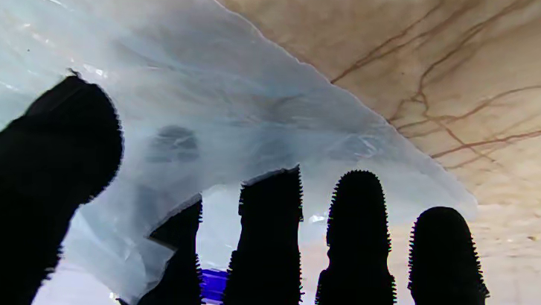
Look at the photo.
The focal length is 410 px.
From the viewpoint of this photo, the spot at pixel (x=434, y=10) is 0.090 metres away.
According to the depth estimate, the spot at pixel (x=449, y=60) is 0.104 metres from the camera.
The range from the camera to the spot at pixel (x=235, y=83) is 0.128 metres.
